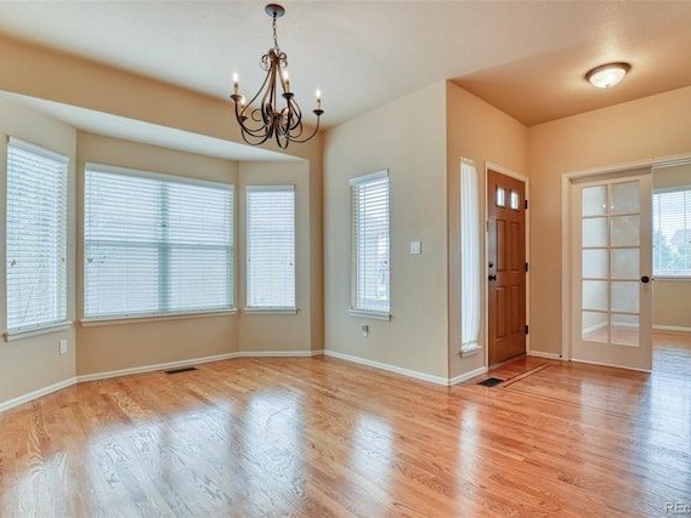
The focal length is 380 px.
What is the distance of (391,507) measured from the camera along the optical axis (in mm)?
1806

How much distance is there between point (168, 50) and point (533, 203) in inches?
168

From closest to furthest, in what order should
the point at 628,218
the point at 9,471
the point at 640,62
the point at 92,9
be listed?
the point at 9,471 < the point at 92,9 < the point at 640,62 < the point at 628,218

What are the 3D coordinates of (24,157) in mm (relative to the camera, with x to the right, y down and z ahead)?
(-2766, -882, 3364)

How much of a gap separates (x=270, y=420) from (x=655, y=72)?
14.8 feet

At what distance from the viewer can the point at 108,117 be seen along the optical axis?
3.55 meters

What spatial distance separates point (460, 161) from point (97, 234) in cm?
379

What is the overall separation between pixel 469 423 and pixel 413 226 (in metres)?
1.96

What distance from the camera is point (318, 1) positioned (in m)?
2.52

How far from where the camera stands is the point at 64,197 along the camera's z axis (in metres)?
3.75

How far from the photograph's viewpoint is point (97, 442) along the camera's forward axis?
2.56m

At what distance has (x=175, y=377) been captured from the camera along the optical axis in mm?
4030

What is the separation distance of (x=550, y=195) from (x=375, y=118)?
7.69 feet

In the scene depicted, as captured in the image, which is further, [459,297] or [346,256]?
[346,256]

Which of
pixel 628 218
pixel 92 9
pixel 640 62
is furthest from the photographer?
pixel 628 218

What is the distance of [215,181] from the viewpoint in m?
4.78

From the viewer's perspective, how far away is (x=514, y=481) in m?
2.01

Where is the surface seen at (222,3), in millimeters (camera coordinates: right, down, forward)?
(-814, -1707, 2562)

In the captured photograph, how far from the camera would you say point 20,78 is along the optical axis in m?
3.09

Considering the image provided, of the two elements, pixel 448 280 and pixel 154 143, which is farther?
pixel 154 143

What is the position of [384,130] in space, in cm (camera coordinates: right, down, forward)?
(43, -143, 422)

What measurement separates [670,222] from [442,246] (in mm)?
5662
